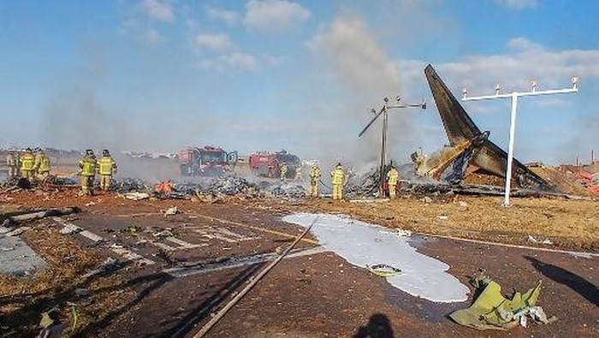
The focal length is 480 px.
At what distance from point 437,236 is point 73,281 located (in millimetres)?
7736

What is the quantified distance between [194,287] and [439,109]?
18509mm

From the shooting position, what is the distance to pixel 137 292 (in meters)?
5.94

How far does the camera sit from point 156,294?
5.88m

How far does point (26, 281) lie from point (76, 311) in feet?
4.55

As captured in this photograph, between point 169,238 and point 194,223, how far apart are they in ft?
6.72

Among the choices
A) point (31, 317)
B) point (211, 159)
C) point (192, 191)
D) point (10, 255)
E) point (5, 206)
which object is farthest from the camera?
point (211, 159)

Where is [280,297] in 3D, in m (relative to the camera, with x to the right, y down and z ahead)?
(-0.24, 1.58, 5.90)

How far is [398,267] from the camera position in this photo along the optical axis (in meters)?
7.71

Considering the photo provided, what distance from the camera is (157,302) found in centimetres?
559

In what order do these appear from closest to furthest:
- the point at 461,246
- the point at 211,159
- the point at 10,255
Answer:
1. the point at 10,255
2. the point at 461,246
3. the point at 211,159

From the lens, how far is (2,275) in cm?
616

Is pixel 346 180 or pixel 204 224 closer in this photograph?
pixel 204 224

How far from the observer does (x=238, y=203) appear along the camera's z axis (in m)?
17.1

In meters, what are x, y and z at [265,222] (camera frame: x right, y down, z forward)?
(-0.86, 1.38, 12.28)

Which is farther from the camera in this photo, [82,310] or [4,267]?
[4,267]

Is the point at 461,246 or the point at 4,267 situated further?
the point at 461,246

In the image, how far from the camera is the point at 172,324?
16.0ft

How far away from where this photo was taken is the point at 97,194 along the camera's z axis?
17.0 meters

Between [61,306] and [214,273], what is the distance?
2.17 metres

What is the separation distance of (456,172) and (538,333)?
17.5m

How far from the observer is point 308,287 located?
252 inches

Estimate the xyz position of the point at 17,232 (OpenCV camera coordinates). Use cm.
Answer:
(-540, 121, 920)
